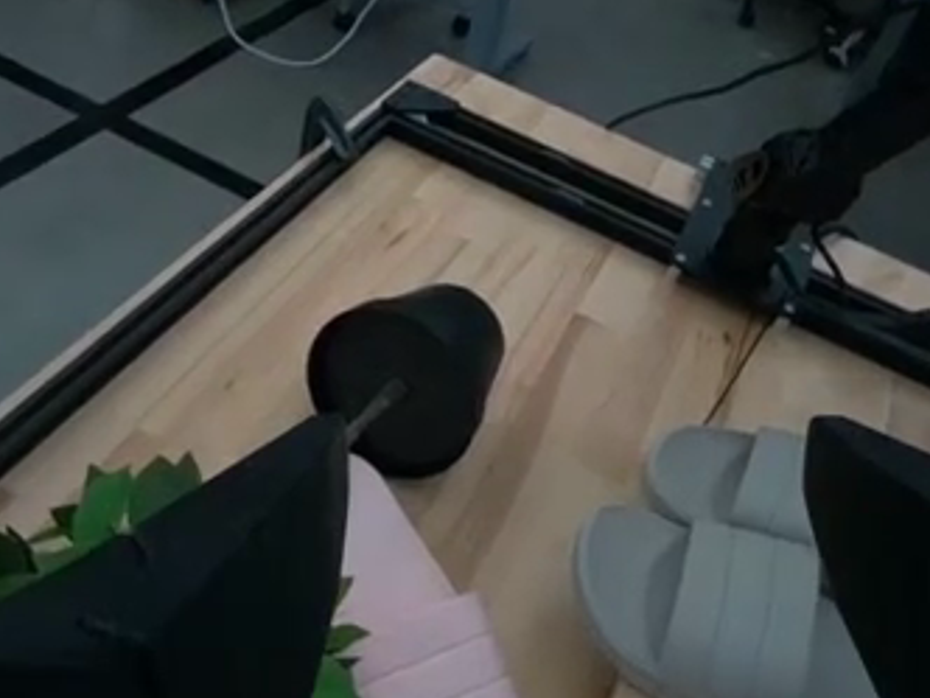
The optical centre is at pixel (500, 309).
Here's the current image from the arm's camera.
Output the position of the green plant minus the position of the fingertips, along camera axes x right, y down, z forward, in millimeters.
[-215, 87, 263]
